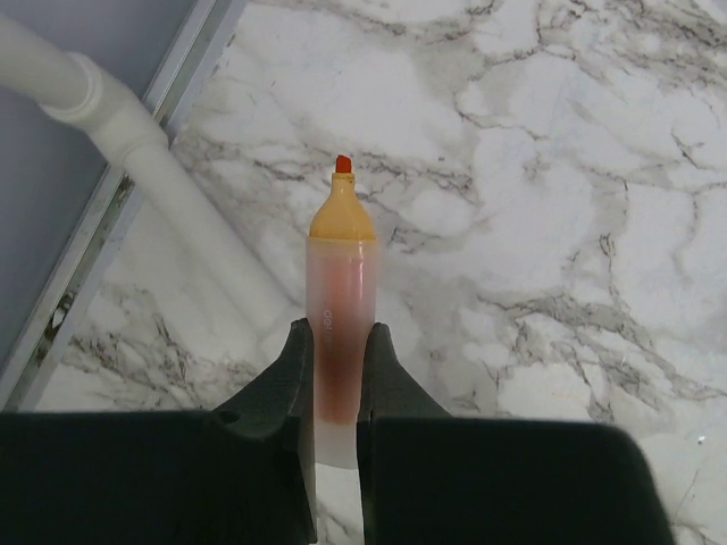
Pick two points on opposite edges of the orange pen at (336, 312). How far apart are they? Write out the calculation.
Actual span ~ 2.2 cm
Edges: (307, 312), (374, 312)
Apparent span = 374 - 307 = 67 px
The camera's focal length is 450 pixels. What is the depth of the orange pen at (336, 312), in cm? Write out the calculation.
Distance = focal length * actual span / apparent span = 450 * 2.2 / 67 = 14.8 cm
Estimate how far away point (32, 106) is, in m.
0.217
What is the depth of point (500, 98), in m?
0.254
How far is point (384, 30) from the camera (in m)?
0.253
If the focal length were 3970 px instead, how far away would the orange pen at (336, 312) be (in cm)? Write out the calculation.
Distance = focal length * actual span / apparent span = 3970 * 2.2 / 67 = 130.4 cm
